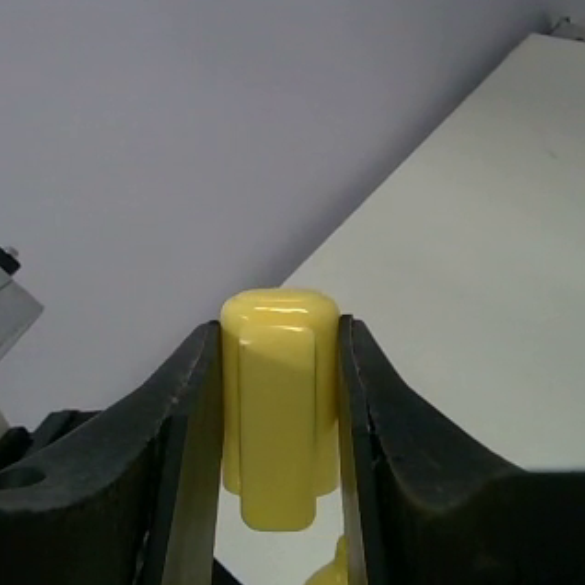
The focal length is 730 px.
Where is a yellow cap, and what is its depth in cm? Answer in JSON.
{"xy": [278, 332], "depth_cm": 13.2}
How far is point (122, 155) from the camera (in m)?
0.563
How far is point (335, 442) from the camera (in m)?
0.142
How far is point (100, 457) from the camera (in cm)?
8.3
